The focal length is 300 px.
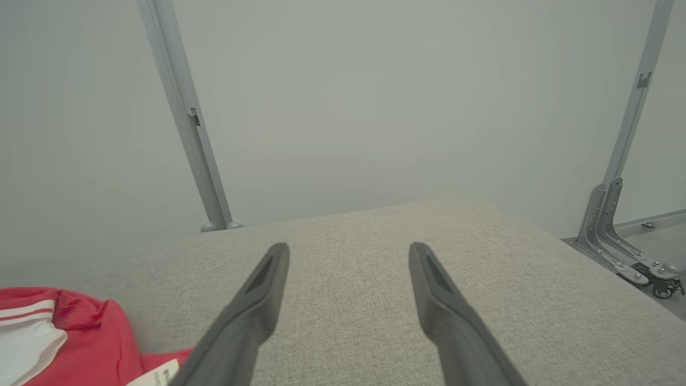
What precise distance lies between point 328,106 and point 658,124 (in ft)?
2.646

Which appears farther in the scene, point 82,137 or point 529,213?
point 529,213

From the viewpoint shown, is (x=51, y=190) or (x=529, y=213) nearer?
(x=51, y=190)

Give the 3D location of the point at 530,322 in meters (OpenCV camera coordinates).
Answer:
(0.142, 0.097, 0.211)

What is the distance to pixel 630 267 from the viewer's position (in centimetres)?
71.5

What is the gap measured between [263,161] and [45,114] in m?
0.431

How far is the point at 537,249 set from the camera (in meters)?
0.309

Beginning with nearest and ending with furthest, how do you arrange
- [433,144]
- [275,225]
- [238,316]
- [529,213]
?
[238,316] → [275,225] → [433,144] → [529,213]

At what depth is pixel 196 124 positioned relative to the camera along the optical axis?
0.624 meters

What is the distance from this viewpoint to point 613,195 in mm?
757

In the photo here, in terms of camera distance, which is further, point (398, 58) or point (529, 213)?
point (529, 213)

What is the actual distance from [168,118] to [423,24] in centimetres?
53.5

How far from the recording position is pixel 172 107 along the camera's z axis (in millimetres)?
608

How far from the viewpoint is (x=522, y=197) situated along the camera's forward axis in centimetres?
74.9

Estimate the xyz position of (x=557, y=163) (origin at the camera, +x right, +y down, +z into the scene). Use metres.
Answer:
(0.523, -0.073, 0.721)

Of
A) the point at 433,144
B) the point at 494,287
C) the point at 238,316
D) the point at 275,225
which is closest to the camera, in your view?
the point at 238,316

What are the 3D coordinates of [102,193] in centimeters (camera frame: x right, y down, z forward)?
(-53.3, 0.0, 64.6)

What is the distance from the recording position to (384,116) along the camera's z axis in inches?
25.35

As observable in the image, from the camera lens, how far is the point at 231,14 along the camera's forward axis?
0.556m

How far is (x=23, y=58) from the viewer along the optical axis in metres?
0.544

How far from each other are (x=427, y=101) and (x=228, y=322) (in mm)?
648

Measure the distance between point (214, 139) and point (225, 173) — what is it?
0.245ft

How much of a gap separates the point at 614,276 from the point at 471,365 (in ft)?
1.007
